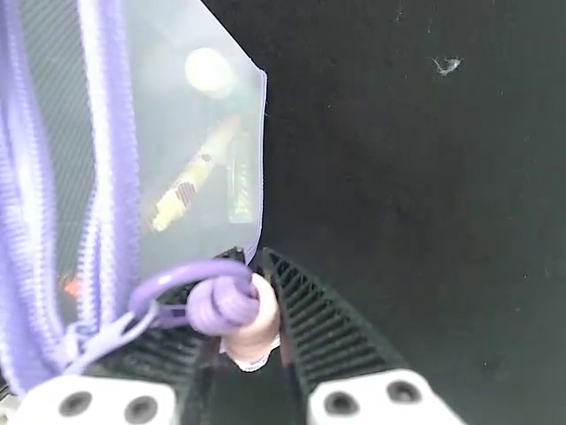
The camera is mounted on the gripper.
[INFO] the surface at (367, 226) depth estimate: 31.0 centimeters
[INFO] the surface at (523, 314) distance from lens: 34.7 centimeters
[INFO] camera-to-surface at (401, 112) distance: 31.1 centimeters
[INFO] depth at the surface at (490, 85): 32.7 centimeters
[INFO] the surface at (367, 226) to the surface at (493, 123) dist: 13.6 centimeters
